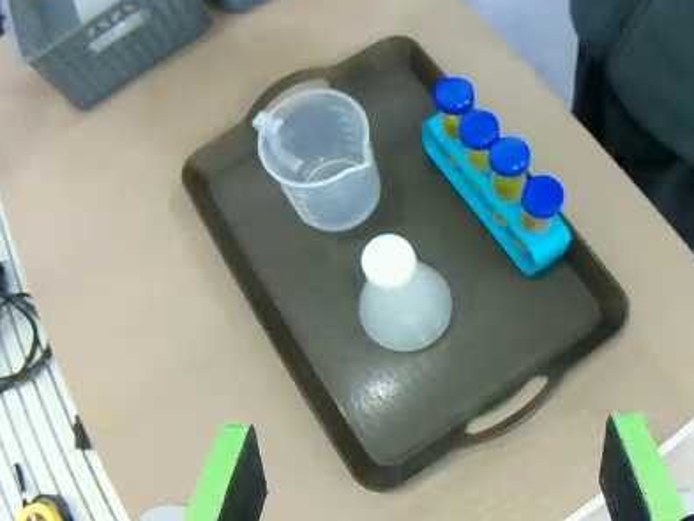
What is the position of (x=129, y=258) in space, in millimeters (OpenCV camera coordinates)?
(-233, -1, 661)

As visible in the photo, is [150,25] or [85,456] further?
[85,456]

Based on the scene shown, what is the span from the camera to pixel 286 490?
555mm

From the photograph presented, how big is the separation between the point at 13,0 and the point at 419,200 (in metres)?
0.568

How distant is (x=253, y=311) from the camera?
1.909ft

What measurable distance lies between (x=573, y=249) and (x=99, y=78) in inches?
22.13

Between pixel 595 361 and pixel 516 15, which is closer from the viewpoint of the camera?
pixel 595 361

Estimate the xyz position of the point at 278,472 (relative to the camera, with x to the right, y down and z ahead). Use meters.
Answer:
(-0.065, 0.192, 0.561)

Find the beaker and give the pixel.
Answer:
(318, 161)

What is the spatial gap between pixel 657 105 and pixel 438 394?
0.373 metres

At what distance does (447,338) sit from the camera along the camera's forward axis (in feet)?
1.869

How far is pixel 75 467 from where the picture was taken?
0.734 meters

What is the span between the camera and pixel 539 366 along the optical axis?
0.545 meters

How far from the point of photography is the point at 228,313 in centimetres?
62.1

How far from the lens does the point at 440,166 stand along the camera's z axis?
61.6cm

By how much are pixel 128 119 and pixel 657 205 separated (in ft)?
2.179

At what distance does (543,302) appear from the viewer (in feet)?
1.849

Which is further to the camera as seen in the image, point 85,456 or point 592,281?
point 85,456
